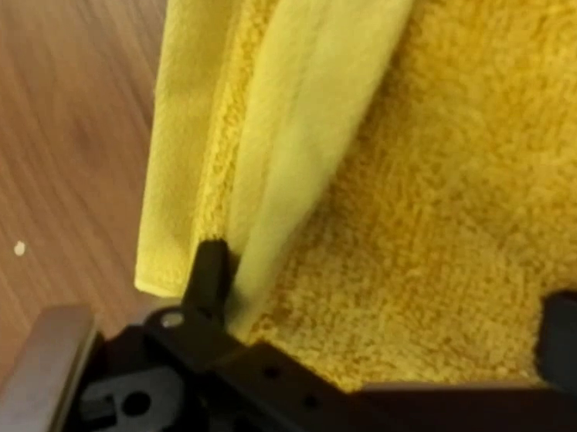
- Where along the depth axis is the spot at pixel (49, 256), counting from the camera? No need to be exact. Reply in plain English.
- The camera is separated from the spot at pixel (49, 256) by 185 mm.
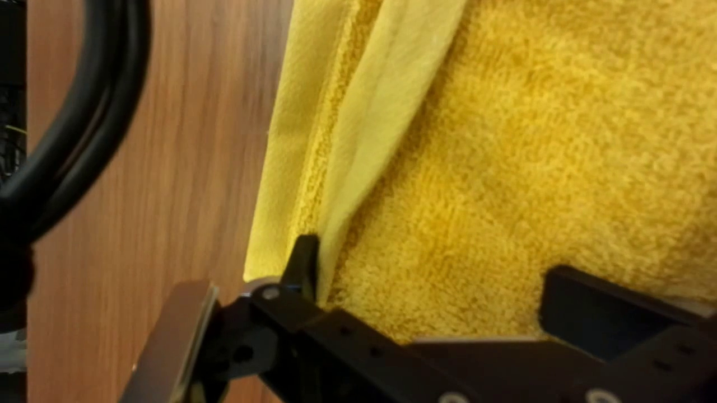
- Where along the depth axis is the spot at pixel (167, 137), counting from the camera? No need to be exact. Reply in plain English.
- The camera is separated from the spot at pixel (167, 137) by 174 mm.
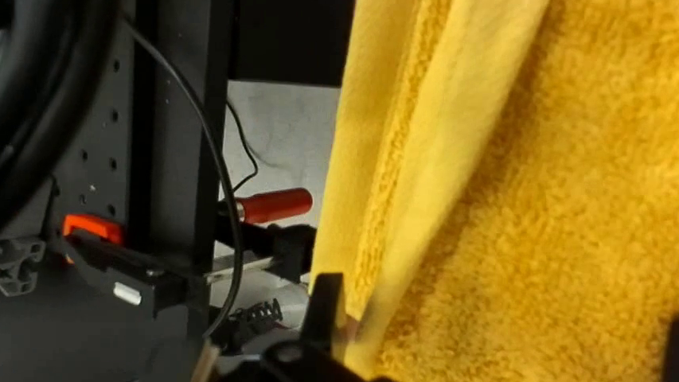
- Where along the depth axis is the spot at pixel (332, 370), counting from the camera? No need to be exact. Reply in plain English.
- The camera is separated from the spot at pixel (332, 370) by 102 mm.
